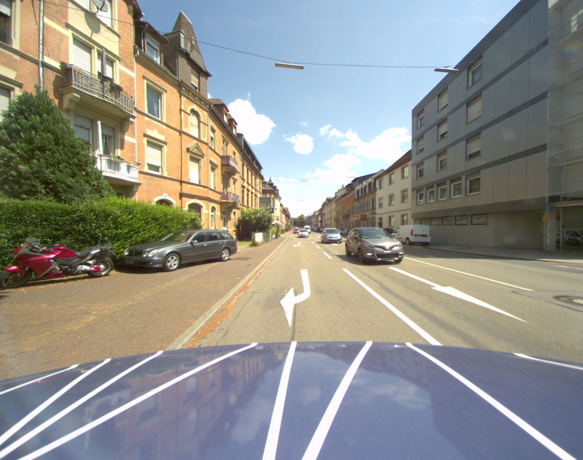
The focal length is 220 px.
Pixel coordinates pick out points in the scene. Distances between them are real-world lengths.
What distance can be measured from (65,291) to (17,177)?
11.9 feet

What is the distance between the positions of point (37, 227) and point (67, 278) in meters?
1.56

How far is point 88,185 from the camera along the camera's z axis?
7.61 metres

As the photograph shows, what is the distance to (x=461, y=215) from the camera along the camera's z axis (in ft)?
59.7

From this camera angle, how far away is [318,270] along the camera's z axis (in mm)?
8840

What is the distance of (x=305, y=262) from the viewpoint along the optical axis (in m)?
10.8

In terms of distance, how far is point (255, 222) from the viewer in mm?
25646

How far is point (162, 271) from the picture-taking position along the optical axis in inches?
289

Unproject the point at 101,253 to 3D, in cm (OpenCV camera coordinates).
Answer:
(-543, 69, 645)

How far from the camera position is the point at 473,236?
16870 millimetres

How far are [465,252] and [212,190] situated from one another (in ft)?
60.7

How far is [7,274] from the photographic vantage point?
17.1 ft

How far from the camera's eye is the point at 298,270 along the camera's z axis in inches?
352

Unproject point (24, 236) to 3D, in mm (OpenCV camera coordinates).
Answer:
(-6739, 157, 5715)

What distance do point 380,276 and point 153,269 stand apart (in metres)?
7.40

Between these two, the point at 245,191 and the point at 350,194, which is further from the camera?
the point at 350,194

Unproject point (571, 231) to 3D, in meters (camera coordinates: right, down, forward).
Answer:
(13.85, 0.06, 10.80)

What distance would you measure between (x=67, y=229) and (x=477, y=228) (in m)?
22.8

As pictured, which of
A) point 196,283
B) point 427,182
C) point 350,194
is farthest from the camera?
point 350,194

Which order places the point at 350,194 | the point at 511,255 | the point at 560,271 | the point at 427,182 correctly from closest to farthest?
the point at 560,271 < the point at 511,255 < the point at 427,182 < the point at 350,194

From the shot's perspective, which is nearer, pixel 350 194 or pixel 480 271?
pixel 480 271

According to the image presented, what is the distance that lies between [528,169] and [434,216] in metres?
8.80

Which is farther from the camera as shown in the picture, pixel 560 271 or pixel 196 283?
pixel 560 271
